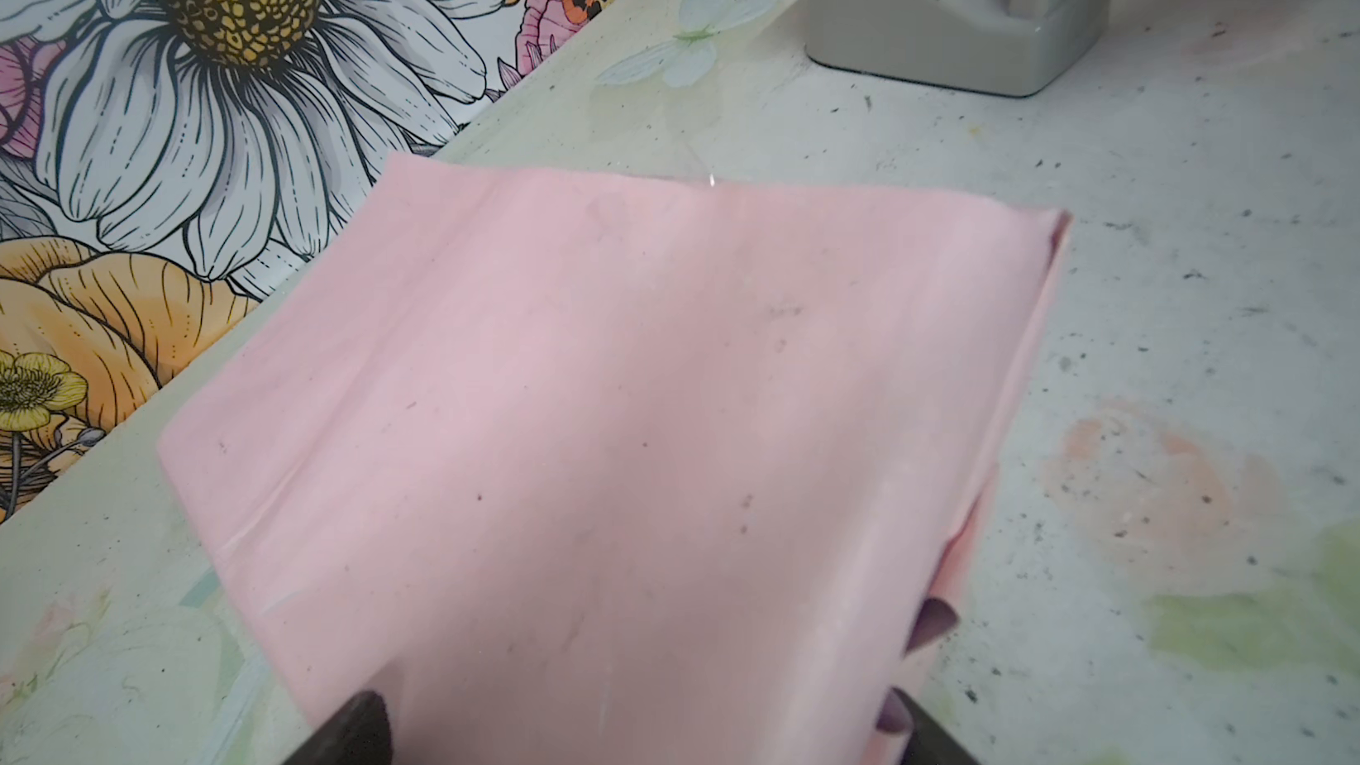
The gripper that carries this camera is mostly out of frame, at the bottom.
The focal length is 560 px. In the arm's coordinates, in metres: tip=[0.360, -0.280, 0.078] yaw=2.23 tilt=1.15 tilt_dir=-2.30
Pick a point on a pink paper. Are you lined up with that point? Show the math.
Pink paper: pixel (582, 486)
Where the gripper would land if lowered straight down: (627, 730)
Gap right in the image ≈ -0.003 m
Gap up in the image ≈ 0.037 m
Image right, in the arm's axes = (cos(yaw), sin(yaw)) = (cos(2.23), sin(2.23)) = (-0.612, 0.790)
Image up, in the arm's axes = (-sin(yaw), cos(yaw)) = (-0.790, -0.612)
Move = gap right × image right + gap up × image up = -0.003 × (-0.612, 0.790) + 0.037 × (-0.790, -0.612) = (-0.027, -0.025) m
Goal = tip + move = (0.360, -0.280) + (-0.027, -0.025) = (0.333, -0.305) m
Length of the move = √((-0.027)² + (-0.025)²) = 0.037 m
Lined up (within 0.02 m)? 0.037 ≥ 0.02, so no
